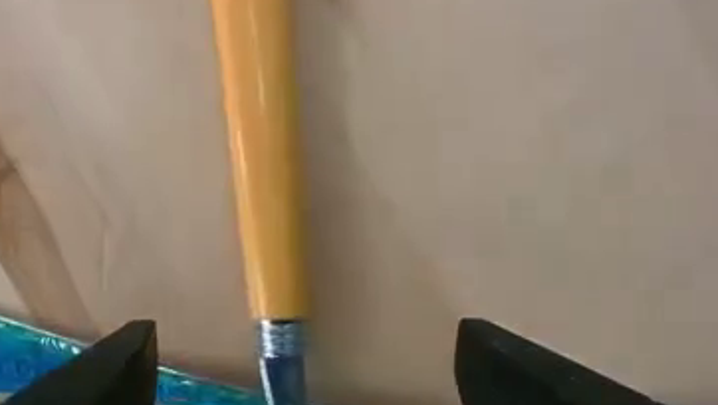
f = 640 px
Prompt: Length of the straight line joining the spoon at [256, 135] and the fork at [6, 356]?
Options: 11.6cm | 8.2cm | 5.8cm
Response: 8.2cm

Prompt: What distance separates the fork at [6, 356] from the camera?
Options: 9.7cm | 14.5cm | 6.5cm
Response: 14.5cm

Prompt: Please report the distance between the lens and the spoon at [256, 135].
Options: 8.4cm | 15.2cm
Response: 15.2cm

